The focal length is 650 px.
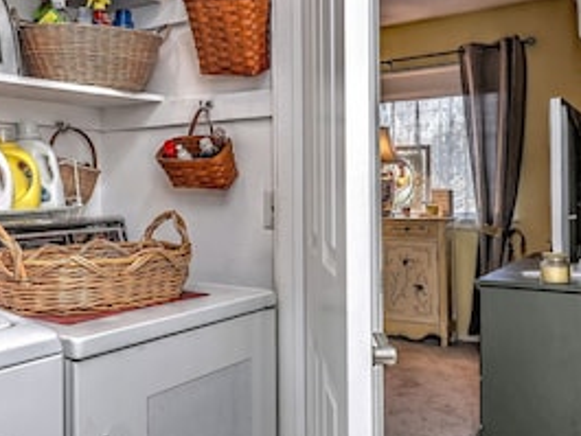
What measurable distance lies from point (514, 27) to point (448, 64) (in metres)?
0.52

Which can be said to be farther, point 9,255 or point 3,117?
point 3,117

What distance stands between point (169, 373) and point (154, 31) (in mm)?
1049

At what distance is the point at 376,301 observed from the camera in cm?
179

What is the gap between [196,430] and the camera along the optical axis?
146 cm

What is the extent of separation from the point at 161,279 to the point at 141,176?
615 mm

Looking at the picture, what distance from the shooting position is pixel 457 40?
5165 mm

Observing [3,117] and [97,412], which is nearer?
[97,412]

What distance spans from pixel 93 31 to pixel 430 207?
13.4 ft

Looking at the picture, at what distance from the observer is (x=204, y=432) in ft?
4.88

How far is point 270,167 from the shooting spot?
1799 mm

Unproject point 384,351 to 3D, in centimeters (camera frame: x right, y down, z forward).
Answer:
(13, 20, 101)

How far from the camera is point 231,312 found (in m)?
1.57

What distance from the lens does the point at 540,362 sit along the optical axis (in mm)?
2882

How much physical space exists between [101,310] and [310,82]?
683 millimetres

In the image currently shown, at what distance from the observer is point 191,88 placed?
1.92 m

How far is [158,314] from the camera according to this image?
4.54 feet

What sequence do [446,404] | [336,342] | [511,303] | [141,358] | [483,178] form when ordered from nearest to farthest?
[336,342] → [141,358] → [511,303] → [446,404] → [483,178]

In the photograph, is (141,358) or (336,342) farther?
(141,358)

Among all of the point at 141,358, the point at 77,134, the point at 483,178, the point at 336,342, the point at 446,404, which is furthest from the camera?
the point at 483,178

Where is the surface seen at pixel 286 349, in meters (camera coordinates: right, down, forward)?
(-0.02, 0.35, 1.77)

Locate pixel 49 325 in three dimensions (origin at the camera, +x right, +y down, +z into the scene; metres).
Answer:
(-0.47, 0.21, 1.22)

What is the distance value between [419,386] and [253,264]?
240 cm
